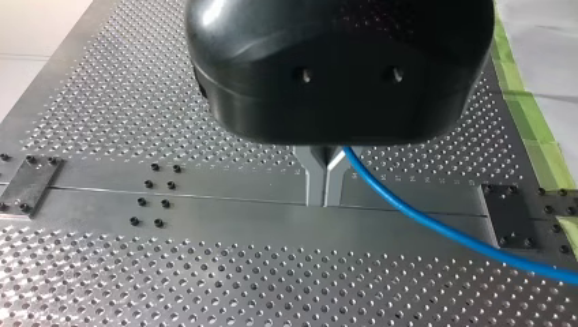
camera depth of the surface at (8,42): 174.4 centimeters.
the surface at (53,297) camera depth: 45.2 centimeters.
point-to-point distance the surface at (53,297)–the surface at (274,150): 32.5 centimeters.
